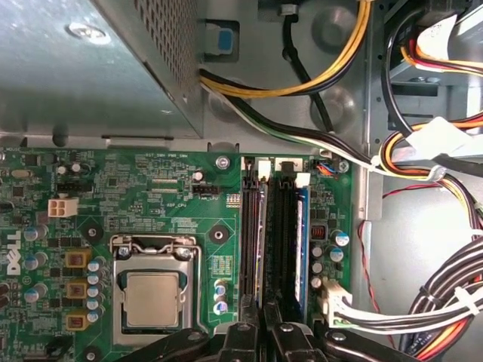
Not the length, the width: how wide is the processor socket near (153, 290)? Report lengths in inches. roughly 1.3 in
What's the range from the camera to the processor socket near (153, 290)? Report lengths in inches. Approximately 6.8 in.
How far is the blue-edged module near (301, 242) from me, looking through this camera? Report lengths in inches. About 6.2 in.
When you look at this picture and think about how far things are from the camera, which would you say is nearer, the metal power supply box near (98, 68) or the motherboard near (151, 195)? It's the metal power supply box.
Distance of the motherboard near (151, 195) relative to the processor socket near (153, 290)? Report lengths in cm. I get 5.6 cm.
